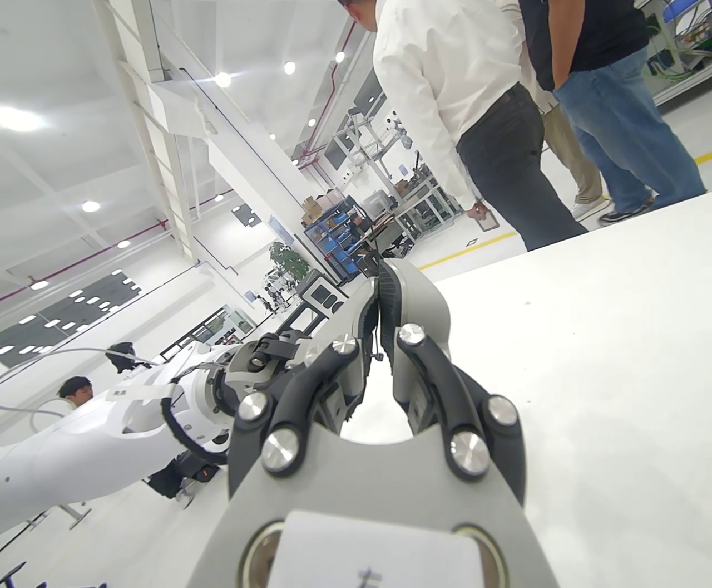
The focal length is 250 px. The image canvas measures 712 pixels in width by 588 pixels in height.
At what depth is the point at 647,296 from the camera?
0.947 feet

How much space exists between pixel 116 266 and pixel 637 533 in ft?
27.621

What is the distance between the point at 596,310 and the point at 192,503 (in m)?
3.245

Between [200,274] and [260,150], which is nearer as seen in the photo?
[260,150]

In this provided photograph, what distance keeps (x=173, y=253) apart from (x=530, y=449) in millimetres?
8154

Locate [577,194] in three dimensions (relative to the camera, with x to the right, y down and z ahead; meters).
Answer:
(1.609, -0.647, 1.992)

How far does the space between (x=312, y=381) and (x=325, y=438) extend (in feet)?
0.058

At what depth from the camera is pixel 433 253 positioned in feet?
11.041

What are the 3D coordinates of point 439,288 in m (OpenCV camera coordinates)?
(0.169, 0.035, 0.678)

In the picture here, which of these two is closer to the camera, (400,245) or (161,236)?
(400,245)

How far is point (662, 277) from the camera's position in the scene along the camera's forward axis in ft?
0.962

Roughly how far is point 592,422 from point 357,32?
7.314 metres

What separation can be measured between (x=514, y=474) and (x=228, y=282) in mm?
7422

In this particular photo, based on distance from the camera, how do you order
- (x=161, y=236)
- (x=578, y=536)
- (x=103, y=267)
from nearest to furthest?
1. (x=578, y=536)
2. (x=103, y=267)
3. (x=161, y=236)

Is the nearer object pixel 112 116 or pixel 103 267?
pixel 112 116

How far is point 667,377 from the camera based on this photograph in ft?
0.726

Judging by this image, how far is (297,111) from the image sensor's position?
19.420 ft

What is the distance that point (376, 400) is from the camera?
479 mm

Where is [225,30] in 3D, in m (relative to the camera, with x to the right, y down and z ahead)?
(-2.315, -3.716, 3.773)

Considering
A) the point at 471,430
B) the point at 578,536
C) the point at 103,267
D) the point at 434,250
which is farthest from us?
the point at 103,267

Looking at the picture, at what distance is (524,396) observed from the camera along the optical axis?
294 mm

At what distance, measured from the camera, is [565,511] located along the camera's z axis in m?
0.199

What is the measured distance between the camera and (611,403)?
234 mm
